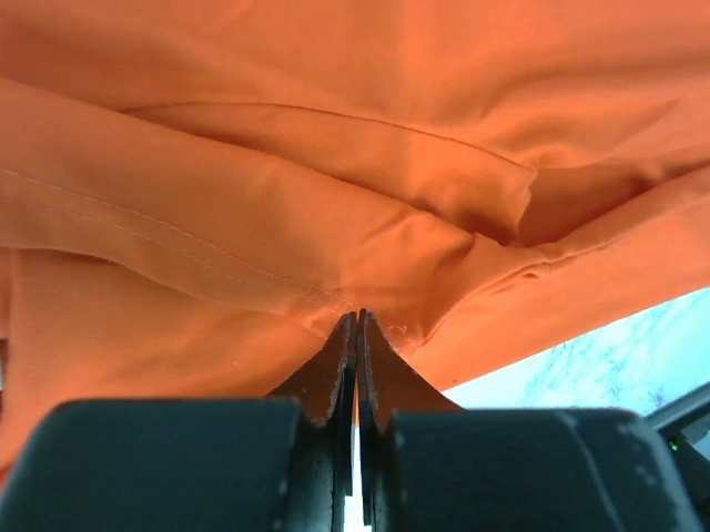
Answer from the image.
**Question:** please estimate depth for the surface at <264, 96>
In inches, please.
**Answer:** 4.9 in

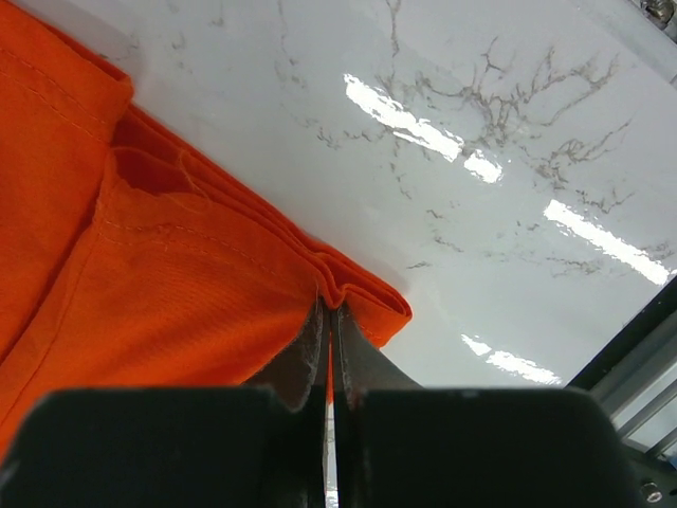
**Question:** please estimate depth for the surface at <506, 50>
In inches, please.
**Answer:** 5.0 in

